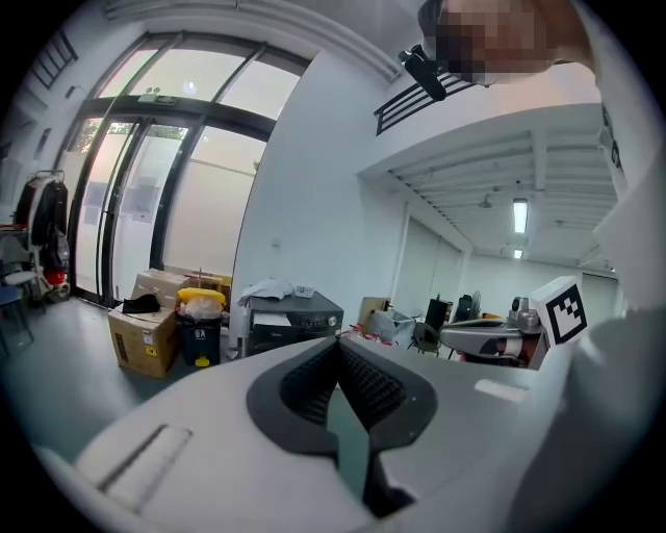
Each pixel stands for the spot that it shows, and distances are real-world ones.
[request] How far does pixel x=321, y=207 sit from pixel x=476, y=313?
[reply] About 266 cm, straight-line.
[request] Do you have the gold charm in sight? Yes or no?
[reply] no
